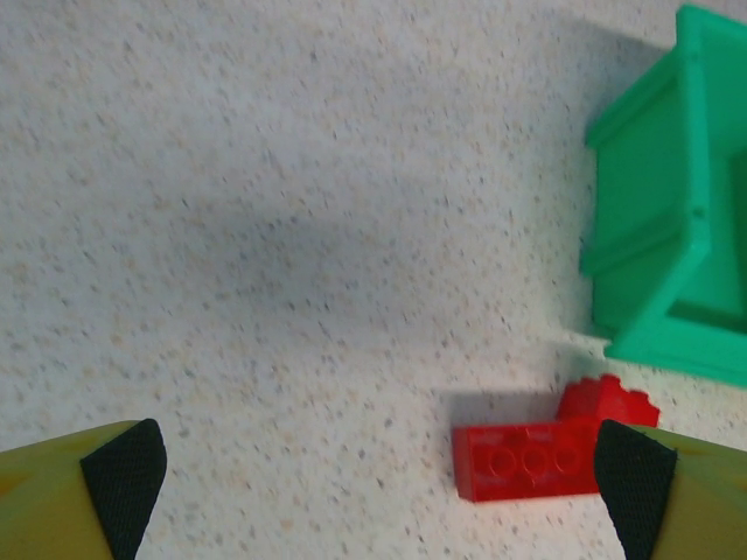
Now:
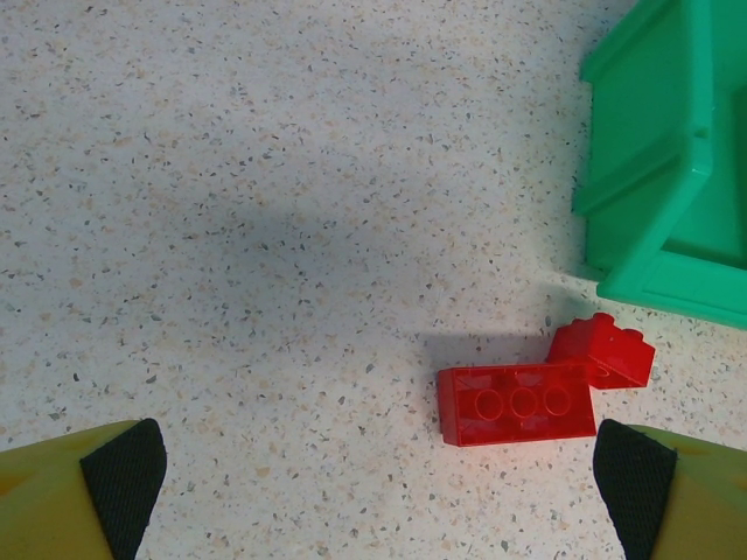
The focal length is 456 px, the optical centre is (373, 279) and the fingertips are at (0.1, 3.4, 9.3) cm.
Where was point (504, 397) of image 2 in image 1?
[516, 455]
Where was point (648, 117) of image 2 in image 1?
[650, 189]
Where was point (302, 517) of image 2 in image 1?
out of view
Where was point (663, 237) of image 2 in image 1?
[667, 304]
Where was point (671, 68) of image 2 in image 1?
[671, 147]
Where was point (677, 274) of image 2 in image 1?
[680, 339]
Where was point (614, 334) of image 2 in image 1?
[621, 395]
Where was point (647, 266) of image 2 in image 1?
[652, 329]
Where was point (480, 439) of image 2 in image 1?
[493, 495]
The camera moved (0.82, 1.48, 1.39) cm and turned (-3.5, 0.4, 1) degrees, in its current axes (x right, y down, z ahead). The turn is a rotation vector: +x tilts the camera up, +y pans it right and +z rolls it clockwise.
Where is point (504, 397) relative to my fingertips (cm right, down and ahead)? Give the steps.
Match in image 1: (516, 455)
Lens distortion: small
Corrected for the turn = (516, 455) rotated by (3.5, -0.4, -1) degrees = (512, 421)
Disparity in y = 421 - 397 = 24 px
Pixels from centre = 421 - 279 = 142 px
Depth = (focal length × move down - pixels from centre × move ahead) / disparity = (456 × 1.48 - 142 × 1.39) / 24 = (674.88 - 197.38) / 24 = 477.5 / 24 = 19.9 cm
Right of the camera = (x - centre x) × depth / focal length = (504 - 373) × 19.9 / 456 = 5.7 cm
Down from the camera = (y - centre y) × depth / focal length = (397 - 279) × 19.9 / 456 = 5.1 cm
Offset = (right, down, depth) - fingertips = (5.7, 5.1, 19.9) - (0.1, 3.4, 9.3) = (5.6, 1.7, 10.6) cm
Between the fingers? no
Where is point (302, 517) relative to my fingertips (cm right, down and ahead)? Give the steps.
Match in image 1: out of view, so can't triangulate
Depth by eye ≈ 18.4 cm
Right of the camera = (x - centre x) × depth / focal length = (302 - 373) × 18.4 / 456 = -2.9 cm
Down from the camera = (y - centre y) × depth / focal length = (517 - 279) × 18.4 / 456 = 9.6 cm
Offset = (right, down, depth) - fingertips = (-2.9, 9.6, 18.4) - (0.1, 3.4, 9.3) = (-3.0, 6.2, 9.1) cm
Between the fingers? no
